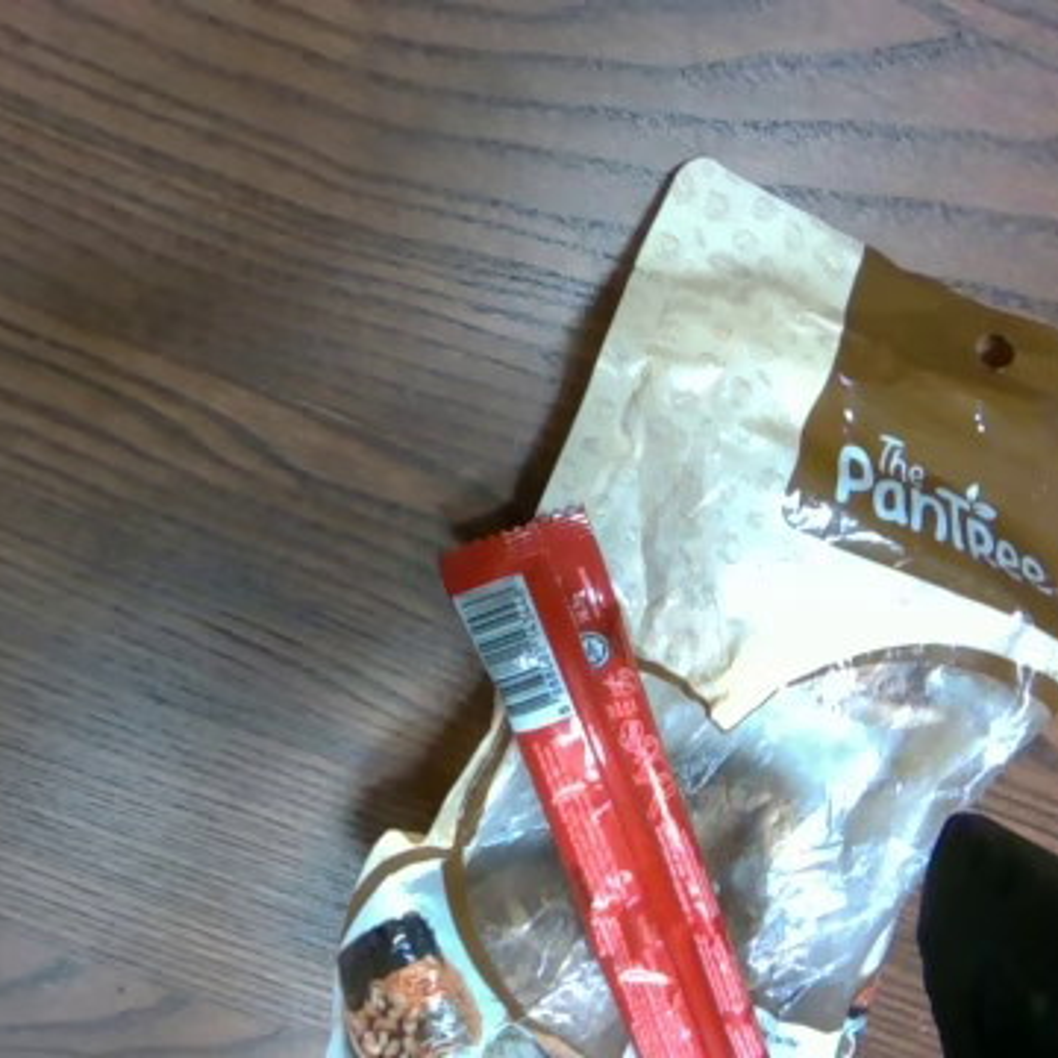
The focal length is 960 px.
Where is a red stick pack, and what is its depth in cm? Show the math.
Position in the image: (530, 586)
Edges: (553, 826), (670, 778)
Apparent size = √((670 − 553)² + (826 − 778)²) = 126 px
Real size ≈ 2.7 cm
Depth = focal length × real size / apparent size = 960 × 2.7 / 126 = 20.6 cm
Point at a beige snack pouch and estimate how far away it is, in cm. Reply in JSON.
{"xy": [921, 512], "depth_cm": 19.2}
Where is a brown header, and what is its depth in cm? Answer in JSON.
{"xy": [962, 436], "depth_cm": 19.3}
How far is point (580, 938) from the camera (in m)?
0.213
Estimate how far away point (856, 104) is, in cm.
19.2
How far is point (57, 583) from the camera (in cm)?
22.2
